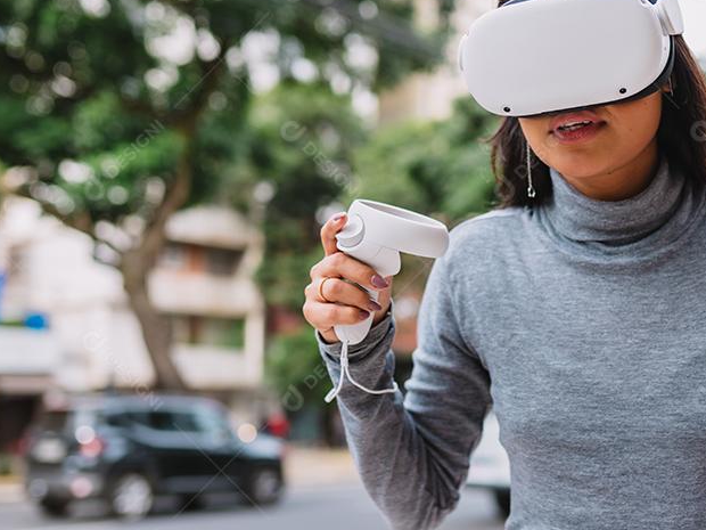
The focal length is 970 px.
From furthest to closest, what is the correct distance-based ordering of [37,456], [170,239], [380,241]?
[170,239] → [37,456] → [380,241]

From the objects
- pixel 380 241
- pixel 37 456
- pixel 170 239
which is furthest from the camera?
pixel 170 239

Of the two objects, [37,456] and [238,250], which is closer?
[37,456]

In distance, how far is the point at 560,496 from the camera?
3.48 feet

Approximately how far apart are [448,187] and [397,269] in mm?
8336

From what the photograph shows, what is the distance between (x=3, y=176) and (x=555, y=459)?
12108mm

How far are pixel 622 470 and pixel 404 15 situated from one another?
11.4 metres

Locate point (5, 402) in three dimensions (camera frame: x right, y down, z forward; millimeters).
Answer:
(-7699, 3062, 22290)

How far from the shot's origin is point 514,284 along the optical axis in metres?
1.15

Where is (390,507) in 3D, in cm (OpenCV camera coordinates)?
(5, 30, 122)

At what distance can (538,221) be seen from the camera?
1195mm

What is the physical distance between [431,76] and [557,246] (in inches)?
471

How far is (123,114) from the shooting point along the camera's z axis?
1191cm

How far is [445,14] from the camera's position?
11918 mm

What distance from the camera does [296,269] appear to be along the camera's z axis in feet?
76.9

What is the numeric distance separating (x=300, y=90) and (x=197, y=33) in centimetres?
203

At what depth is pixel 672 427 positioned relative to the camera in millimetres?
986

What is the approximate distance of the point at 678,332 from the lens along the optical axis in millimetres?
1011

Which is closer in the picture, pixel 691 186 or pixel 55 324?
pixel 691 186

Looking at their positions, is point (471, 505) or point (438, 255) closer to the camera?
point (438, 255)

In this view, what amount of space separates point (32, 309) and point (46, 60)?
12.1 m

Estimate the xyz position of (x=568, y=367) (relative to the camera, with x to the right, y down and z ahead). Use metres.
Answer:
(0.24, 0.11, 1.06)

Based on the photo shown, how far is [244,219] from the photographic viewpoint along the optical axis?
83.9 feet
